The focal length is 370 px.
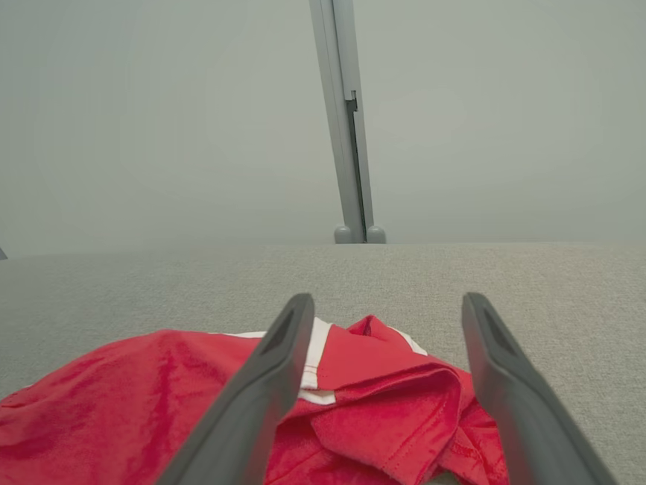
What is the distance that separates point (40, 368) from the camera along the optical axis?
0.333 meters

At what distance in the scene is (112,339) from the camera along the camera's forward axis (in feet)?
1.153

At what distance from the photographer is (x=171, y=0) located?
0.684m

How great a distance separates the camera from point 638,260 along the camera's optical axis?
33.9 cm

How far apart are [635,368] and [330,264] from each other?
0.297 metres

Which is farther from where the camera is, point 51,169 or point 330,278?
point 51,169

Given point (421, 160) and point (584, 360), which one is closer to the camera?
point (584, 360)

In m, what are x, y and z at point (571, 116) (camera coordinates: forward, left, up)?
(0.583, -0.419, 0.216)

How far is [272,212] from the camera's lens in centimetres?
83.8

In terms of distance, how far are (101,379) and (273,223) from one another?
0.631 metres

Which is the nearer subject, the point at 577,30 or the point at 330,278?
the point at 330,278

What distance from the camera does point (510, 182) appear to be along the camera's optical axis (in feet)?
2.177

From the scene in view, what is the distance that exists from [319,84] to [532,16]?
36.1 centimetres

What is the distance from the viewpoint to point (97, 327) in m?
0.373

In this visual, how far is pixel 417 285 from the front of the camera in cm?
35.2

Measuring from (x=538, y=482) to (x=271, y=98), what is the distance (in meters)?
0.743

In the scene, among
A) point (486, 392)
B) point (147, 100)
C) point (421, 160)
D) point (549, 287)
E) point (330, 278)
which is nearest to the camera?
point (486, 392)

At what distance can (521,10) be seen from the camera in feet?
1.772

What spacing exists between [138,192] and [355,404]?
0.847 m

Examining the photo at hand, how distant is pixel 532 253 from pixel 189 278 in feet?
1.270

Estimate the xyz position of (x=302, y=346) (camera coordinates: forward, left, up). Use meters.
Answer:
(0.089, 0.005, -0.025)

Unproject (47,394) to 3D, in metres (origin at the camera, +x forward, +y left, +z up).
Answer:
(0.232, 0.162, -0.090)

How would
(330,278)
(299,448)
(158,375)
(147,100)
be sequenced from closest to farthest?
(299,448), (158,375), (330,278), (147,100)
